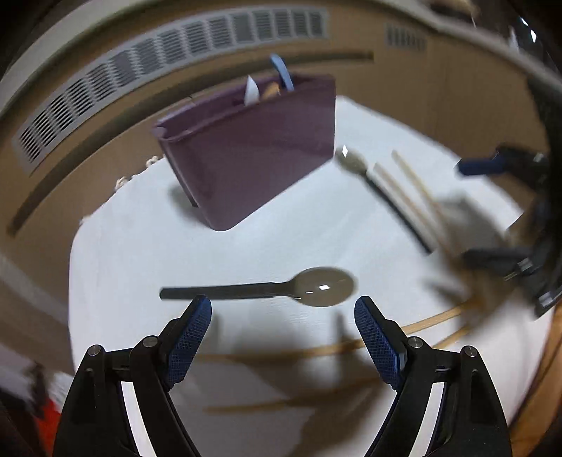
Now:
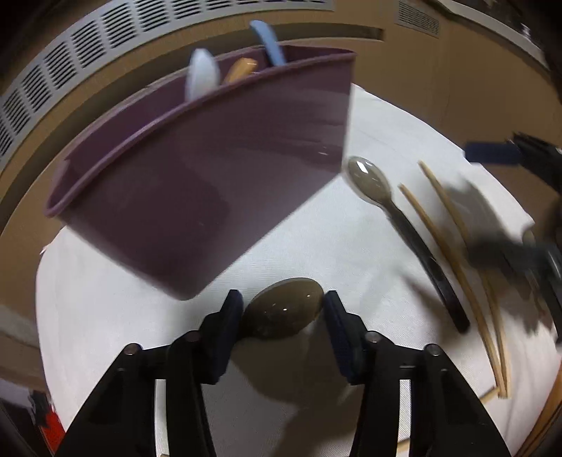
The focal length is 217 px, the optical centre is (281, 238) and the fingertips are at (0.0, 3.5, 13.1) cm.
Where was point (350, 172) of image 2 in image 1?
[338, 157]
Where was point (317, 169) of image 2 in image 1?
[313, 156]
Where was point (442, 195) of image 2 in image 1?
[408, 171]
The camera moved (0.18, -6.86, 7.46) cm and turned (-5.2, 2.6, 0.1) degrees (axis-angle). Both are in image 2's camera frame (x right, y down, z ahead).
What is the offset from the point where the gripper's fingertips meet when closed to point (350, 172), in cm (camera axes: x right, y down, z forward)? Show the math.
Match in image 1: (338, 157)
Lens distortion: too large to triangulate
Estimated depth ≈ 17.4 cm
Right of the camera ≈ 5.9 cm
Down from the camera ≈ -5.6 cm
From the fingertips = (right, down, depth) − fingertips = (5.9, -5.6, 17.4) − (0.0, 3.5, 13.1) = (5.9, -9.1, 4.3) cm
Would the fingertips close on that exact spot? no
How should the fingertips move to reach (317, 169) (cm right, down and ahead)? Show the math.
Match in image 1: (313, 156)
Lens distortion: too large to triangulate
Estimated depth ≈ 14.9 cm
Right of the camera ≈ 2.5 cm
Down from the camera ≈ -4.9 cm
From the fingertips = (right, down, depth) − fingertips = (2.5, -4.9, 14.9) − (0.0, 3.5, 13.1) = (2.5, -8.4, 1.8) cm
Would the fingertips close on that exact spot? no
